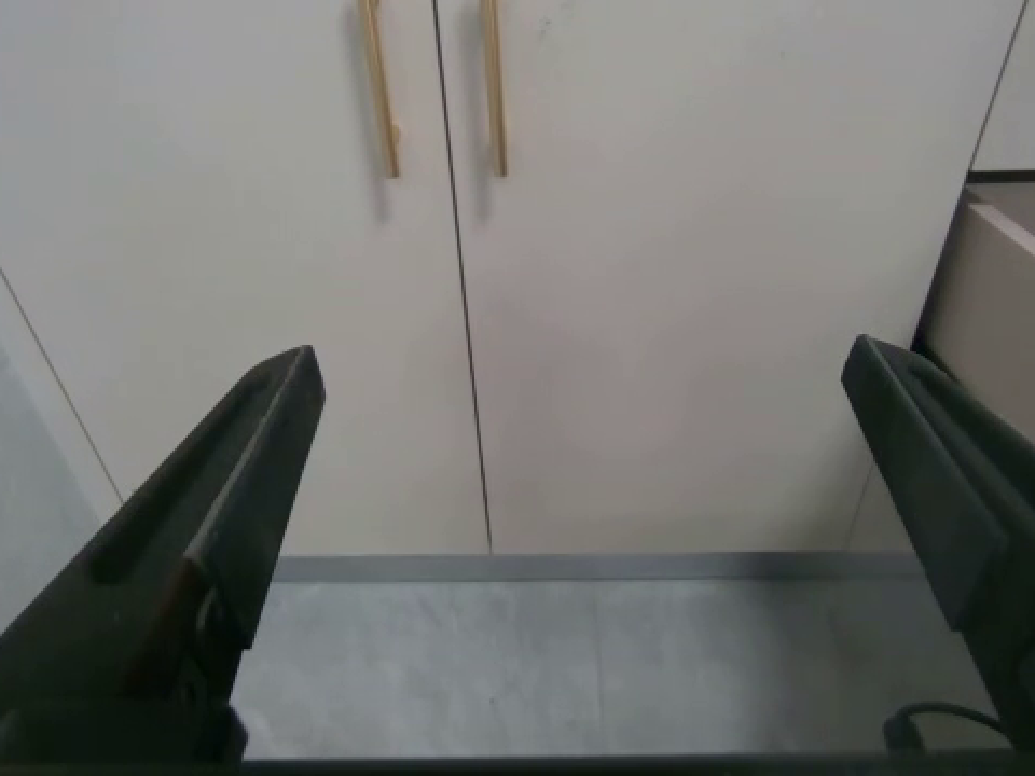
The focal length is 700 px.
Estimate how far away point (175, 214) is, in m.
0.58
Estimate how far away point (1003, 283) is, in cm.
55.5
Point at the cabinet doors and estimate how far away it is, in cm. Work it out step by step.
Location: (686, 257)
Edge pixels: (466, 276), (928, 276)
Size in the image = 928 - 466 = 462 px
Actual size ~ 41.3 cm
Depth = focal length * actual size / size in the image = 700 * 41.3 / 462 = 62.6 cm
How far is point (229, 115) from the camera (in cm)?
53.5
